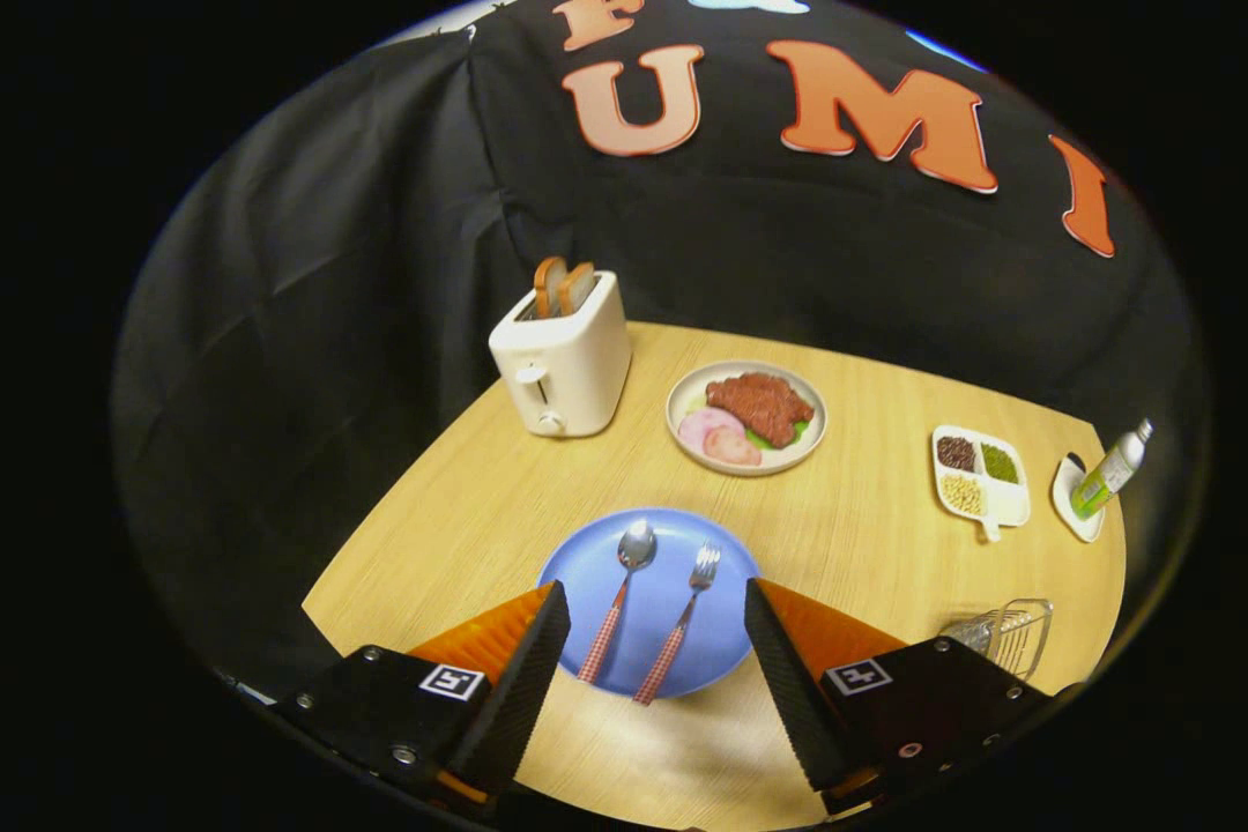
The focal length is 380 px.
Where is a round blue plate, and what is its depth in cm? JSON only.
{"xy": [582, 564], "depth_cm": 33.7}
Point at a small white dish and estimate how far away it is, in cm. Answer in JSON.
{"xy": [690, 396], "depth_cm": 52.6}
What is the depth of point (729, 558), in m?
0.326
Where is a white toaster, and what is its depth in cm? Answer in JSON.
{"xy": [562, 356], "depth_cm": 39.0}
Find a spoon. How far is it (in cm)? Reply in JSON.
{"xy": [639, 541], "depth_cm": 34.4}
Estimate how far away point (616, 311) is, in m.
0.500
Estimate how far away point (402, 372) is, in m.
0.726
